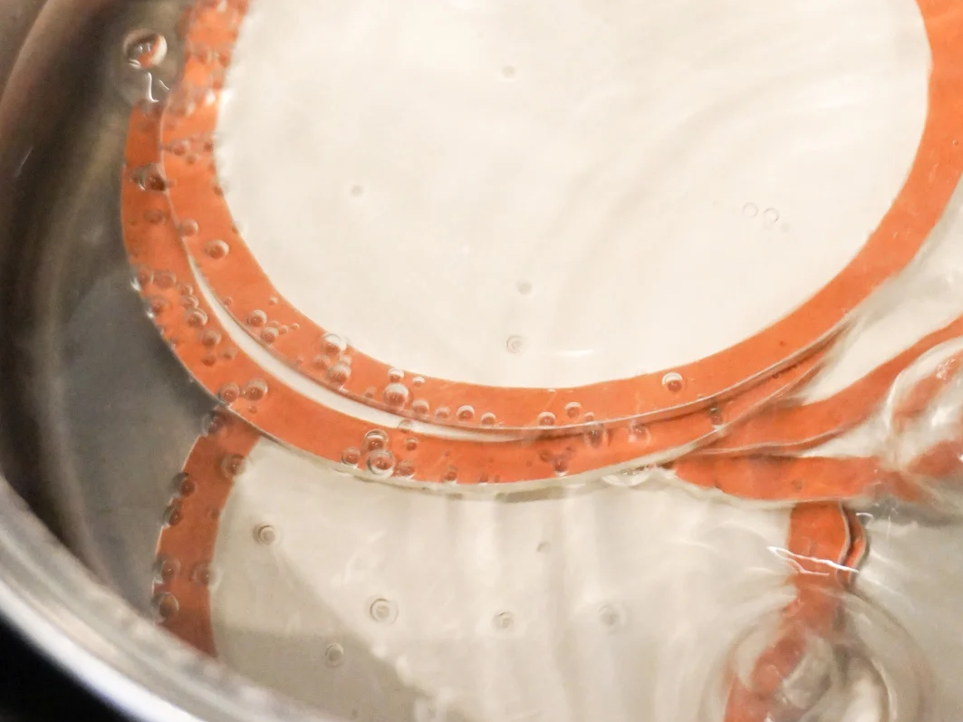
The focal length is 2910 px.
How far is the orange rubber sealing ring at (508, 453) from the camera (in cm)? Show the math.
Edge pixels: (133, 119), (803, 383)
True size: about 7.0 cm
Size in pixels = sqrt((803 - 133)^2 + (383 - 119)^2) = 720 px
Distance from the camera = focal length * true size / size in pixels = 2910 * 7.0 / 720 = 28.3 cm
